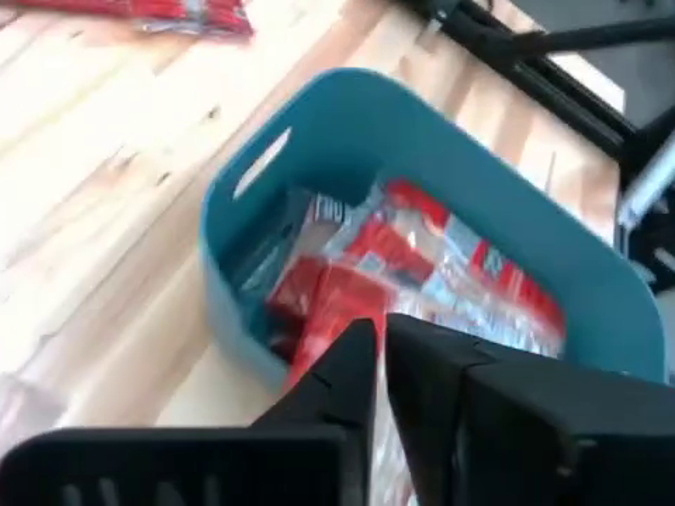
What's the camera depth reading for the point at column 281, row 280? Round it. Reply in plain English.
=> Looking through the camera, the point at column 281, row 280 is about 0.28 m away.
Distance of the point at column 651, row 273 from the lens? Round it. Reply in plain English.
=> In camera coordinates, the point at column 651, row 273 has a depth of 0.83 m.
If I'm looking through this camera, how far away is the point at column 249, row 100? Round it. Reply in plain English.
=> The photo places the point at column 249, row 100 at a depth of 0.42 m.
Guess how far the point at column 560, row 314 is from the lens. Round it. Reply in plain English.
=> The z-distance from the camera to the point at column 560, row 314 is 0.33 m.
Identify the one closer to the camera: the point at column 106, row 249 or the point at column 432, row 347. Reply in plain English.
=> Of the point at column 106, row 249 and the point at column 432, row 347, nearest the camera position is the point at column 432, row 347.
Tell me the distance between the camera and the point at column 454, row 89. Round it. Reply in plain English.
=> The point at column 454, row 89 has a depth from the camera of 0.56 m.
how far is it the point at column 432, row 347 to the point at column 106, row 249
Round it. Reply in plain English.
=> Taking depth into account, the point at column 432, row 347 and the point at column 106, row 249 are 0.28 m apart.
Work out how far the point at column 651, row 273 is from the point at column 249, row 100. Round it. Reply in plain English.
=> Going straight from the point at column 651, row 273 to the point at column 249, row 100 covers 0.80 m.
